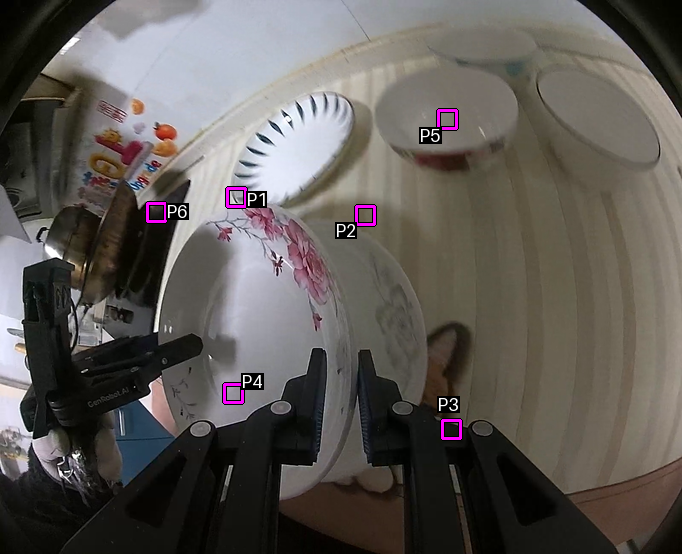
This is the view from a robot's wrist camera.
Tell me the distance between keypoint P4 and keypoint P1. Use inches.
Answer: ~9.7 inches
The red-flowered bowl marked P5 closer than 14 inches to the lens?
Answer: yep
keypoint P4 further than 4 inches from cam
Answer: yep
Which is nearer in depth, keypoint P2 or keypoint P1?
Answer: keypoint P2
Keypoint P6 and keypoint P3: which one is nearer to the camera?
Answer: keypoint P3
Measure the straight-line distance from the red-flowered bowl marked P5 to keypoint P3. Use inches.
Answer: ~10.4 inches
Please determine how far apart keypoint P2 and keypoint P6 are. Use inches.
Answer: ~25.2 inches
